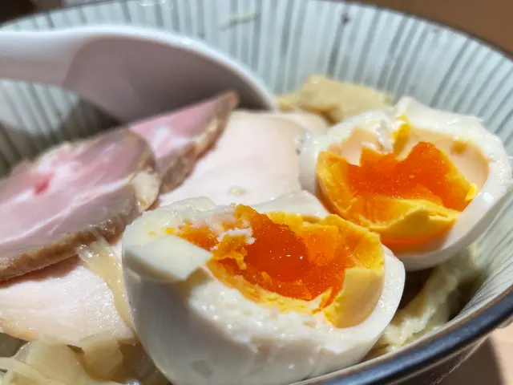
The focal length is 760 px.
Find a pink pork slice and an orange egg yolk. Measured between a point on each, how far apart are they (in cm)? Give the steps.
Pink pork slice: pixel (185, 135), depth: about 20.7 cm
Orange egg yolk: pixel (280, 253), depth: about 14.3 cm
Gap across the image: about 3.6 cm
Depth gap = 20.7 - 14.3 = 6.4 cm
Straight-line distance = sqrt(gap across the image^2 + depth gap^2) = sqrt(3.6^2 + 6.4^2) = 7.3 cm
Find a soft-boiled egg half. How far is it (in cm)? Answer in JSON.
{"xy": [409, 177], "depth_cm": 16.1}
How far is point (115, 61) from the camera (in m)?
0.22
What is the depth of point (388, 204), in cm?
15.9
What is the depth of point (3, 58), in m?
0.20
